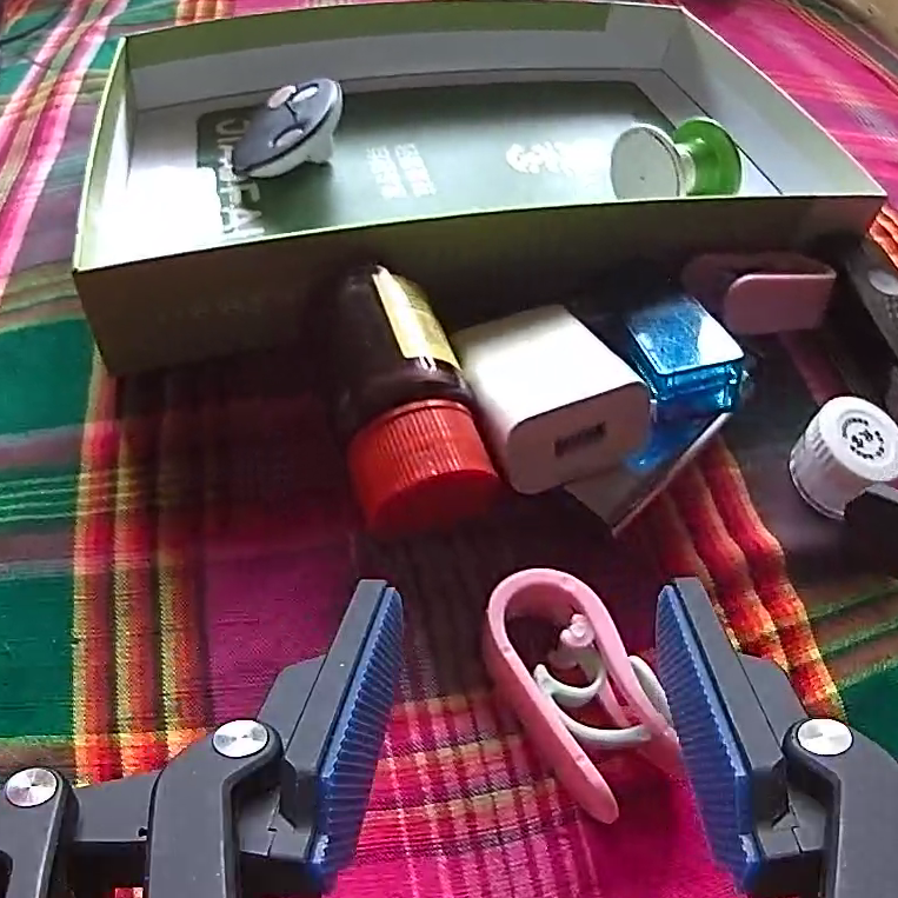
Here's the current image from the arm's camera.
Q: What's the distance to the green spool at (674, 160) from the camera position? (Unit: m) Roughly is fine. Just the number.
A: 0.21
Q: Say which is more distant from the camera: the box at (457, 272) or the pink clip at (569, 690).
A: box
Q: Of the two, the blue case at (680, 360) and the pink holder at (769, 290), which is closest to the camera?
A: blue case
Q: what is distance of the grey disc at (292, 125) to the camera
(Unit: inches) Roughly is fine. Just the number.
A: 8
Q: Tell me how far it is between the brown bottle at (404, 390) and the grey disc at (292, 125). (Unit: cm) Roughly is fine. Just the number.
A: 12
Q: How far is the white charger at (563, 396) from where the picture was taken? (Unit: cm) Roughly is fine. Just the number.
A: 14
